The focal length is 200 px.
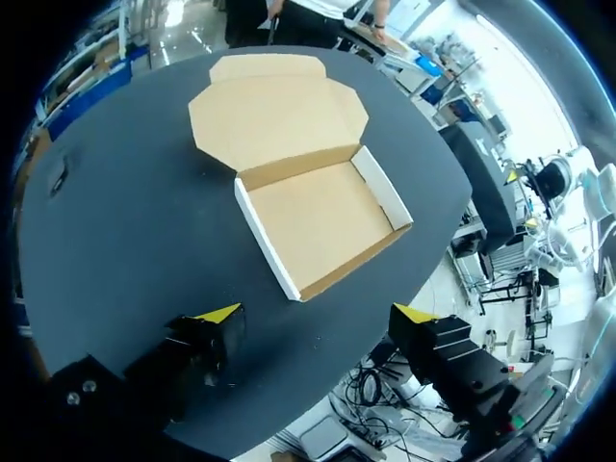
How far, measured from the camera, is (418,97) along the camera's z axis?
8.482 feet

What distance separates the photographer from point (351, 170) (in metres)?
0.31

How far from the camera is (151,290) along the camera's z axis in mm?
162

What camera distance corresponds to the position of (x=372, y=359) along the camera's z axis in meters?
0.91

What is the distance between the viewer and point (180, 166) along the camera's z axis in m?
0.21

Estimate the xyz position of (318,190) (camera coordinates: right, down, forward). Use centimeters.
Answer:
(0.1, -6.7, 27.7)

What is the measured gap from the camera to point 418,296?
4.127 ft

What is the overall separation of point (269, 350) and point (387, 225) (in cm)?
24.4

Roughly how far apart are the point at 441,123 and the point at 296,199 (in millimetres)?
3542

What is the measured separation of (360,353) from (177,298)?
0.23m

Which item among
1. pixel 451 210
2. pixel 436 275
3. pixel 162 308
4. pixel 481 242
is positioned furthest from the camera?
pixel 436 275

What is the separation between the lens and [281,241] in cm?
23.7

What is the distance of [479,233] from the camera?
127.2 cm

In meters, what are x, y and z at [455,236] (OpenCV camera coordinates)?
(0.978, -0.013, 1.196)

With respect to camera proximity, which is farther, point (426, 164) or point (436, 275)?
point (436, 275)

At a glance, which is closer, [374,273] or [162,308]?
[162,308]

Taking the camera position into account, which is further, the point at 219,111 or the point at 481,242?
the point at 481,242

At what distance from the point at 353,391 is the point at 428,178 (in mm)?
995

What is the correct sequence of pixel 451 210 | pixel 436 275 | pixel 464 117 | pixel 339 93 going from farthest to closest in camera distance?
pixel 464 117 → pixel 436 275 → pixel 451 210 → pixel 339 93

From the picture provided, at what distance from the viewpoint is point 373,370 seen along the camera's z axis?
88.3 centimetres

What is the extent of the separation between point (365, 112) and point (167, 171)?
12.47 inches

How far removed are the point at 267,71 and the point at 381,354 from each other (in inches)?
47.70

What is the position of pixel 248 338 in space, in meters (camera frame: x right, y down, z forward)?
(-0.074, 0.109, 0.192)
